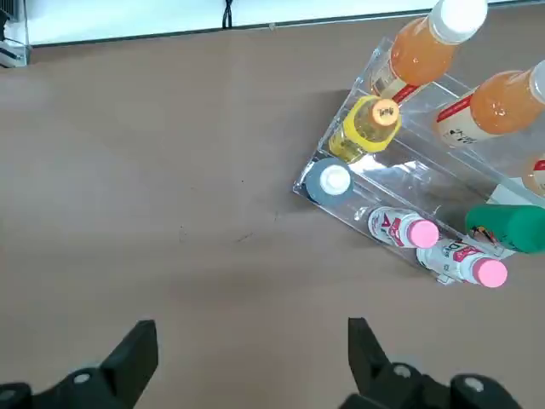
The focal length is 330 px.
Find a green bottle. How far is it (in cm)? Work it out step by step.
Pixel: (512, 226)
Opposite edges: (505, 204), (505, 246)
Size in pixels = 246 - 204 = 42 px
Actual size ≈ 6.1 cm
Depth = focal length * actual size / size in pixels = 330 * 6.1 / 42 = 47.9 cm
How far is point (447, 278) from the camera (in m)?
0.628
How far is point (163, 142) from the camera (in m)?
0.663
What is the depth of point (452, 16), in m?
0.266
